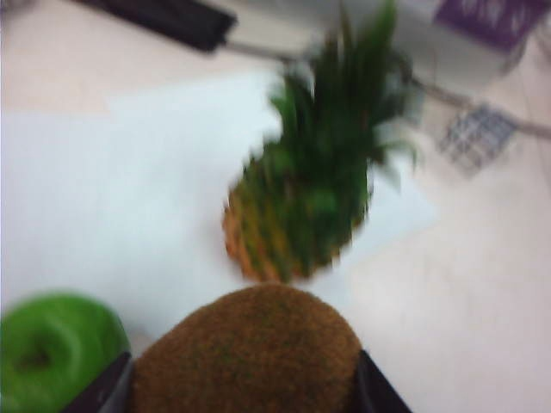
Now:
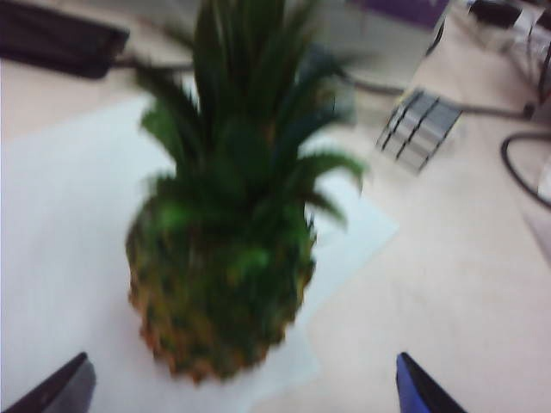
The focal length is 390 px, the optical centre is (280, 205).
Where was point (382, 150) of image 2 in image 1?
[441, 152]
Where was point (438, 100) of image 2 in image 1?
[500, 114]
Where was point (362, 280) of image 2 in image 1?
[401, 252]
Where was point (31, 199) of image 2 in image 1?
[155, 138]
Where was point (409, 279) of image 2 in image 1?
[442, 260]
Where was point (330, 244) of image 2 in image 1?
[378, 218]
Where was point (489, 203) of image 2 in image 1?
[531, 214]
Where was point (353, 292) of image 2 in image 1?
[391, 258]
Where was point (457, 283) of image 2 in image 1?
[484, 272]
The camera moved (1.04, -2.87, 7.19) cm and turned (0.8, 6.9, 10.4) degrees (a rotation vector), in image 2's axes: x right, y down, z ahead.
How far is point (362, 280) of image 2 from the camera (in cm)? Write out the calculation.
Match in image 1: (401, 252)
Lens distortion: small
Without the rotation = (401, 252) rotated by (-0.8, -6.9, -10.4) degrees = (358, 238)
Disparity in y = 238 - 280 = -42 px
Pixels from centre = 238 - 205 = 33 px
Depth = (focal length * move down - pixels from centre * move ahead) / disparity = (390 * (-2.87) - 33 * 7.19) / (-42) = (-1119.3 - 237.27) / (-42) = -1356.57 / (-42) = 32.3 cm
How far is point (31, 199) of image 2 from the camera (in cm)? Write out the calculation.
Match in image 1: (155, 138)
Lens distortion: small
Without the rotation = (155, 138) rotated by (-0.8, -6.9, -10.4) degrees = (91, 170)
Disparity in x = 91 - 31 = 60 px
Pixels from centre = 91 - 280 = -189 px
Depth = (focal length * move right - pixels from centre * move ahead) / disparity = (390 * 1.04 - (-189) * 7.19) / 60 = (405.6 - (-1358.91)) / 60 = 1764.51 / 60 = 29.4 cm
